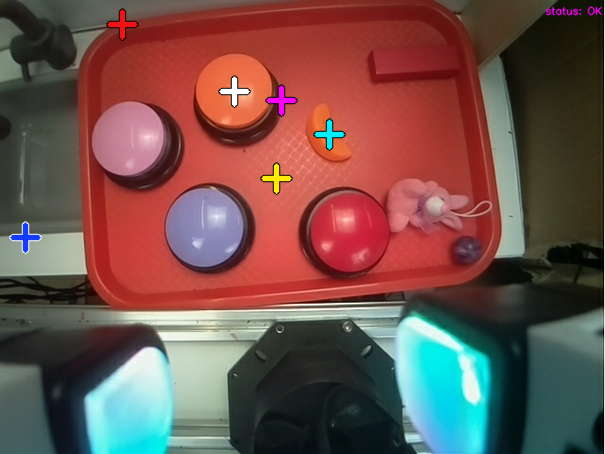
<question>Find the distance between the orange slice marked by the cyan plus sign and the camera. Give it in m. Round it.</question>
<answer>0.31 m.</answer>
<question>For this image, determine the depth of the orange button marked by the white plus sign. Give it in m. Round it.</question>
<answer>0.28 m.</answer>
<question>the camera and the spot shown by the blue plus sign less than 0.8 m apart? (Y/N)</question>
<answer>Y.</answer>
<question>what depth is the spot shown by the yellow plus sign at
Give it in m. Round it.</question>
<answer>0.31 m.</answer>
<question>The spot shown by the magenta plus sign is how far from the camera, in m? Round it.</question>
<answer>0.31 m.</answer>
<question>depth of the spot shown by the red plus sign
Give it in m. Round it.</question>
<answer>0.31 m.</answer>
